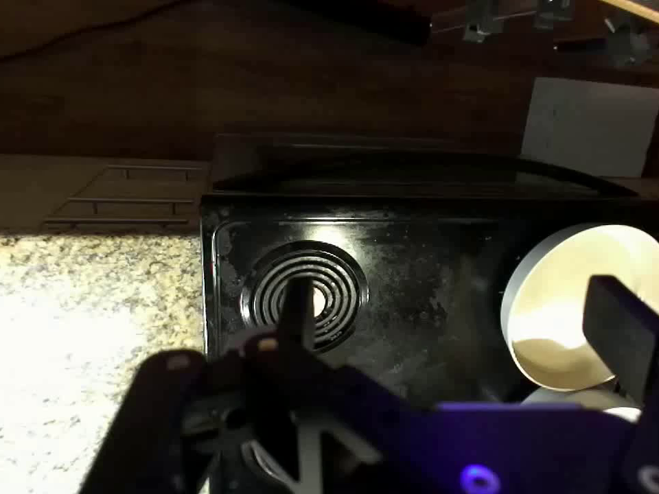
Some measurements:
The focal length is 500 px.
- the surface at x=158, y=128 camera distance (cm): 150.0
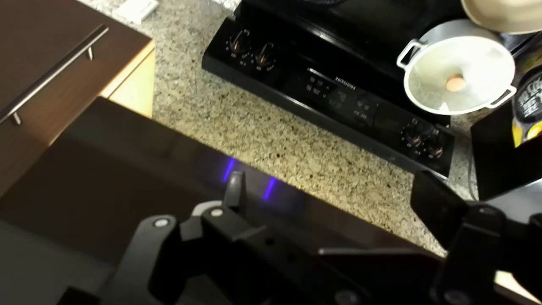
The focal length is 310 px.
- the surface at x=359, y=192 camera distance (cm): 85.1
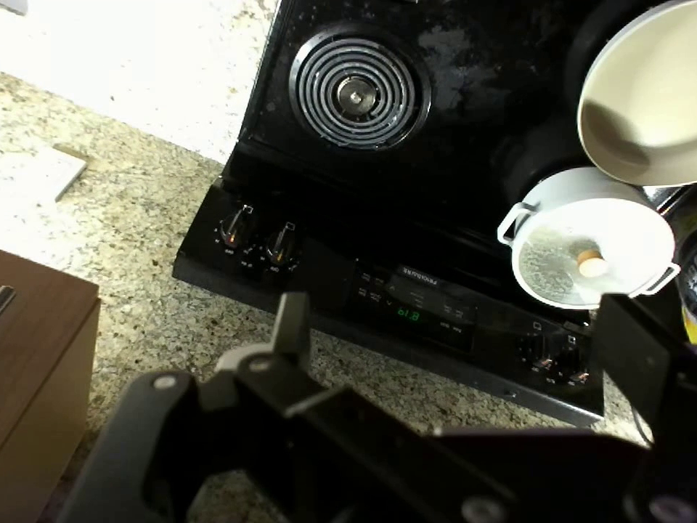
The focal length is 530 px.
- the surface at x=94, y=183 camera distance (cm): 91.1
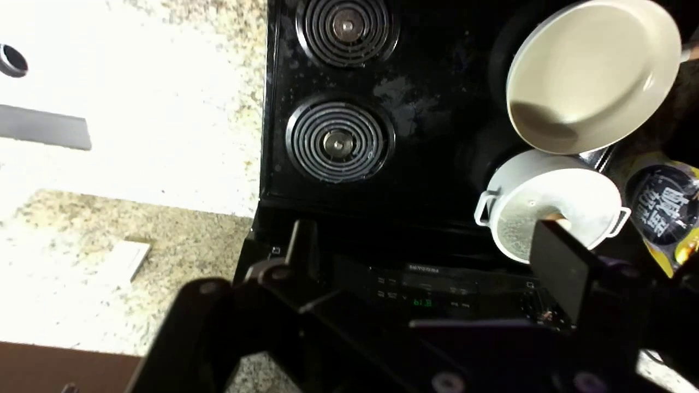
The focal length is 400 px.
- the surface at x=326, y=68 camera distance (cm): 77.5
